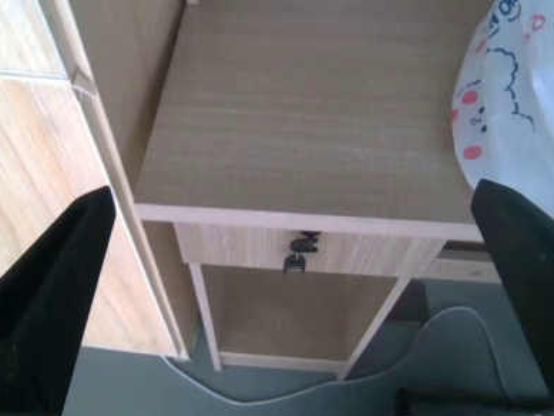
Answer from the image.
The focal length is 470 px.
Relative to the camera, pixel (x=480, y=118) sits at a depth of 45.3 cm.
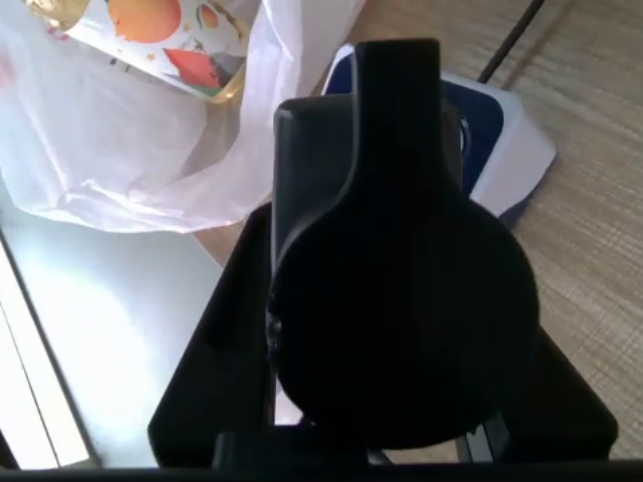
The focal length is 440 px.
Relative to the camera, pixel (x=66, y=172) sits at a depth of 31.6 cm.
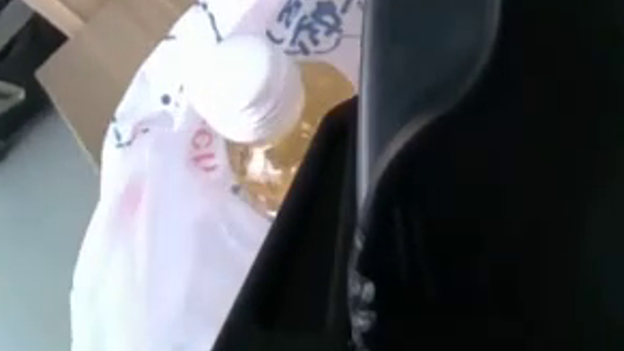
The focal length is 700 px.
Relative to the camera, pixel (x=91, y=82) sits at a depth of 63.1 cm.
